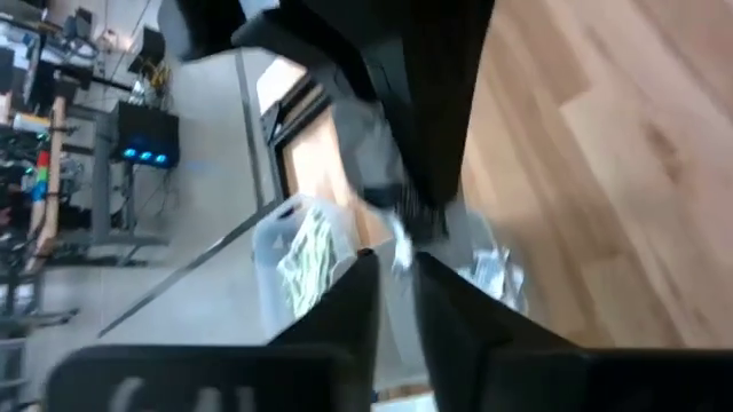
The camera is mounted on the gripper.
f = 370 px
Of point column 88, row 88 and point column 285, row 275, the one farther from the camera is point column 88, row 88.
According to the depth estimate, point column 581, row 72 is 13.3 inches from the camera.
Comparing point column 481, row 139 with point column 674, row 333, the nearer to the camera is point column 674, row 333.
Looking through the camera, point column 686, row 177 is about 11.0 inches away.
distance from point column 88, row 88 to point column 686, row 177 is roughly 183.0 inches
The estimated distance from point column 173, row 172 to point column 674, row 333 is 147.6 inches.
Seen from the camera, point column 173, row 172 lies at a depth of 133.8 inches.
